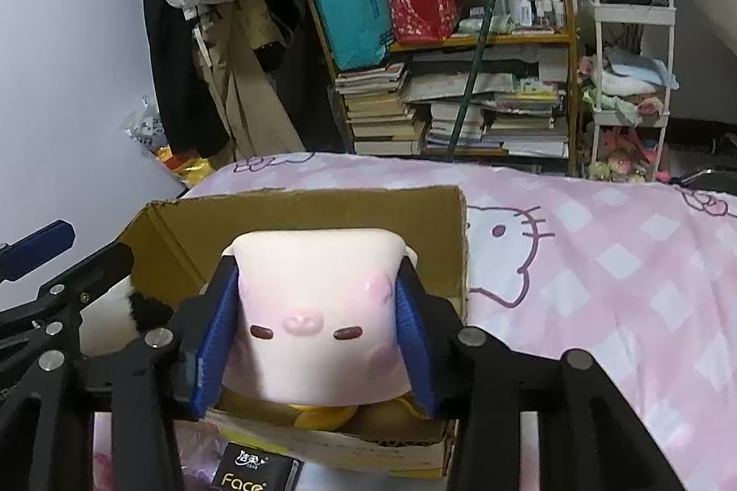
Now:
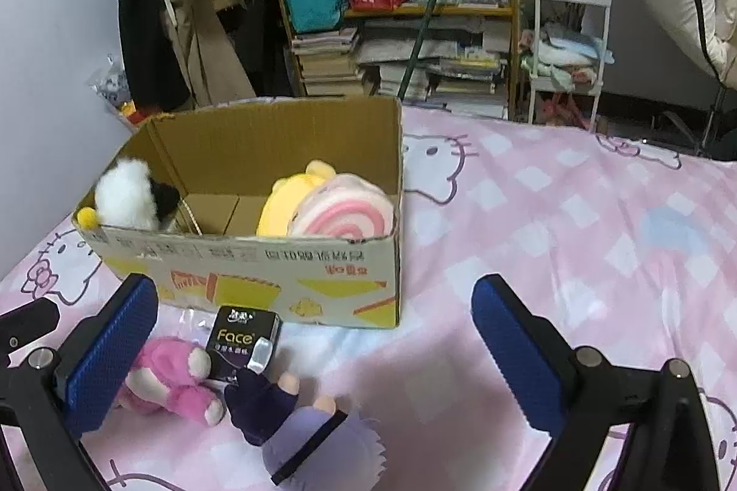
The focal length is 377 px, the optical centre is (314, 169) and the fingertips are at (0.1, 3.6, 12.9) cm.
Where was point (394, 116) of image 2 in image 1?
[456, 207]
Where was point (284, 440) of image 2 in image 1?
out of view
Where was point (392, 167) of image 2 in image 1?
[455, 266]
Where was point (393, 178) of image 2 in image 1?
[455, 278]
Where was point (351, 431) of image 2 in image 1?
out of view
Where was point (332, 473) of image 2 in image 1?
out of view
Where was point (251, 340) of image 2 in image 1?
out of view
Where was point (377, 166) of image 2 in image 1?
[436, 263]
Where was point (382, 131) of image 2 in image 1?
[443, 227]
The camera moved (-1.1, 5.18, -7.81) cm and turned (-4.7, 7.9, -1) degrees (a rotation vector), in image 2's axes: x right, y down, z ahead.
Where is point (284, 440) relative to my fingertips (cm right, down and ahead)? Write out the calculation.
Same point in image 1: out of view, so can't triangulate
Depth ≈ 16.8 cm
Right of the camera ≈ -1.7 cm
Down from the camera ≈ 14.9 cm
From the fingertips = (right, down, depth) − fingertips = (-1.7, 14.9, 16.8) − (0.1, 3.6, 12.9) = (-1.8, 11.3, 3.9) cm
Between the fingers? no
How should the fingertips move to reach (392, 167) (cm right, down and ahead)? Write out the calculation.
Same point in image 1: (455, 266)
Lens distortion: too large to triangulate
Depth ≈ 33.1 cm
Right of the camera = (x − centre x) × depth / focal length = (392 − 314) × 33.1 / 377 = 6.8 cm
Down from the camera = (y − centre y) × depth / focal length = (167 − 169) × 33.1 / 377 = -0.2 cm
From the fingertips = (right, down, depth) − fingertips = (6.8, -0.2, 33.1) − (0.1, 3.6, 12.9) = (6.7, -3.8, 20.2) cm
Between the fingers? no
